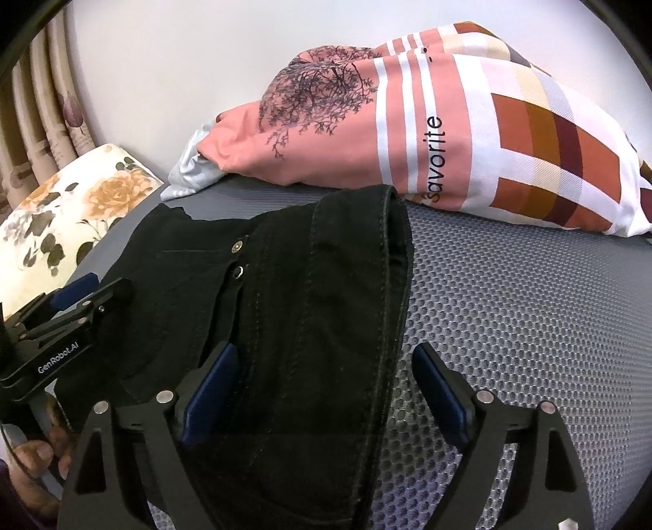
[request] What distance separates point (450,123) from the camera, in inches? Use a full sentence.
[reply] Relative to the camera, point (450,123) sits at a depth of 5.8 inches.
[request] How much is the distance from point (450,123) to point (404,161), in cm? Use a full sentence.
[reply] Point (450,123) and point (404,161) are 5.0 centimetres apart.
